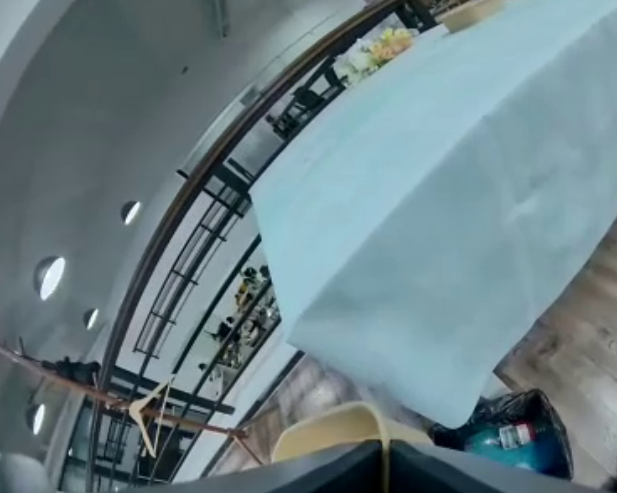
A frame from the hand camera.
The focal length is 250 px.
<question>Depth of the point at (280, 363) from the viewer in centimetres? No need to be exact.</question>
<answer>About 144 centimeters.</answer>
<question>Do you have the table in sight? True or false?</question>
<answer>True.</answer>
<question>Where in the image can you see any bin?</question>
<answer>(525, 431)</answer>
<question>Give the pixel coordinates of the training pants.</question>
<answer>Training pants not found.</answer>
